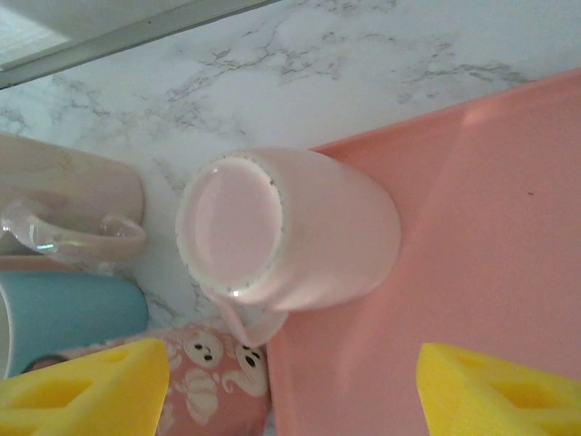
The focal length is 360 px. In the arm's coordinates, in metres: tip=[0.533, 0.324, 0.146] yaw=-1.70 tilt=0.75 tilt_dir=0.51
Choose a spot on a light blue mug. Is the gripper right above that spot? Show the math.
Light blue mug: pixel (53, 311)
Spot straight below the gripper: (399, 314)
Gap right in the image ≈ -0.198 m
Gap up in the image ≈ -0.002 m
Image right, in the arm's axes = (cos(yaw), sin(yaw)) = (cos(-1.70), sin(-1.70)) = (-0.129, -0.992)
Image up, in the arm's axes = (-sin(yaw), cos(yaw)) = (0.992, -0.129)
Move = gap right · image right + gap up · image up = -0.198 · (-0.129, -0.992) + (-0.002) · (0.992, -0.129) = (0.024, 0.197) m
Target = tip + move = (0.533, 0.324) + (0.024, 0.197) = (0.557, 0.521) m
Length of the move = √(0.024² + 0.197²) = 0.198 m
Lined up (within 0.02 m)? 0.198 ≥ 0.02, so no
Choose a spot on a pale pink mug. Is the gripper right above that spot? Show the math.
Pale pink mug: pixel (285, 229)
Spot straight below the gripper: (399, 314)
Gap right in the image ≈ -0.012 m
Gap up in the image ≈ 0.036 m
Image right, in the arm's axes = (cos(yaw), sin(yaw)) = (cos(-1.70), sin(-1.70)) = (-0.129, -0.992)
Image up, in the arm's axes = (-sin(yaw), cos(yaw)) = (0.992, -0.129)
Move = gap right · image right + gap up · image up = -0.012 · (-0.129, -0.992) + 0.036 · (0.992, -0.129) = (0.037, 0.007) m
Target = tip + move = (0.533, 0.324) + (0.037, 0.007) = (0.570, 0.331) m
Length of the move = √(0.037² + 0.007²) = 0.038 m
Lined up (within 0.02 m)? 0.038 ≥ 0.02, so no
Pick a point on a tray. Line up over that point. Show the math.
Tray: pixel (481, 174)
Spot straight below the gripper: (399, 314)
Gap right in the image ≈ 0.046 m
Gap up in the image ≈ 0.073 m
Image right, in the arm's axes = (cos(yaw), sin(yaw)) = (cos(-1.70), sin(-1.70)) = (-0.129, -0.992)
Image up, in the arm's axes = (-sin(yaw), cos(yaw)) = (0.992, -0.129)
Move = gap right · image right + gap up · image up = 0.046 · (-0.129, -0.992) + 0.073 · (0.992, -0.129) = (0.066, -0.055) m
Target = tip + move = (0.533, 0.324) + (0.066, -0.055) = (0.599, 0.269) m
Length of the move = √(0.066² + (-0.055)²) = 0.086 m
Lined up before the move (within 0.02 m)? 0.086 ≥ 0.02, so no
